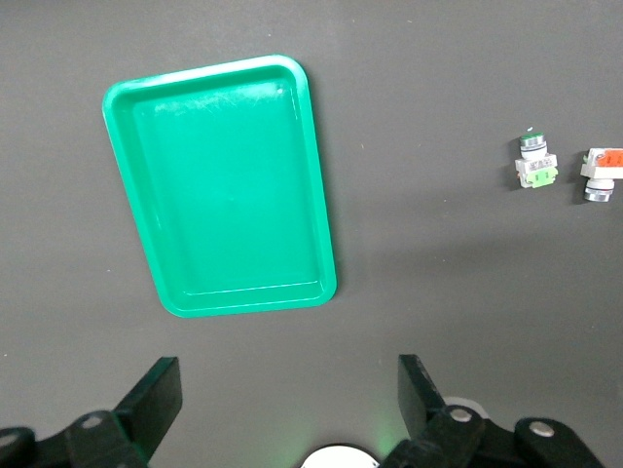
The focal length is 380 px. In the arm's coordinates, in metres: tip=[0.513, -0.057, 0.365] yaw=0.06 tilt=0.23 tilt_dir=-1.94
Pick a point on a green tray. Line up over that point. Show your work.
Green tray: pixel (215, 148)
Where the gripper would land: (332, 203)
Error right in the picture ≈ -0.156 m
Error up in the picture ≈ 0.077 m
Picture right, in the arm's axes = (cos(yaw), sin(yaw)) = (cos(0.06), sin(0.06)) = (0.998, 0.060)
Picture up, in the arm's axes = (-sin(yaw), cos(yaw)) = (-0.060, 0.998)
Move = error right * picture right + error up * picture up = -0.156 * (0.998, 0.060) + 0.077 * (-0.060, 0.998) = (-0.160, 0.067) m
Goal = tip + move = (0.513, -0.057) + (-0.160, 0.067) = (0.353, 0.010) m
Distance to move = sqrt((-0.160)^2 + 0.067^2) = 0.173 m
Already lined up (within 0.02 m)? 0.173 >= 0.02, so no
